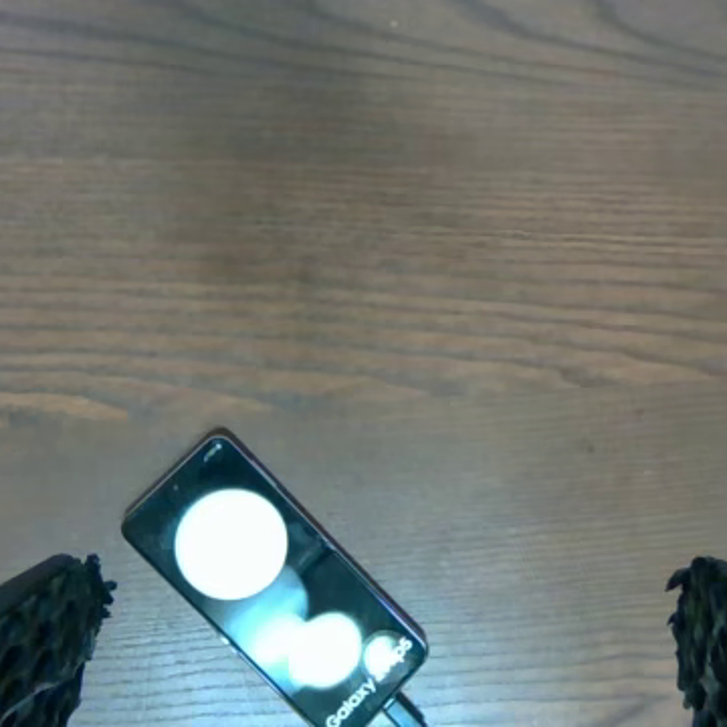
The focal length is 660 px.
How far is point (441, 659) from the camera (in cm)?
35.4
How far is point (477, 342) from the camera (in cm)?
37.9
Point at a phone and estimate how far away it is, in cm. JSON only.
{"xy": [217, 526], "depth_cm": 33.5}
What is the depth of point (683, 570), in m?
0.385
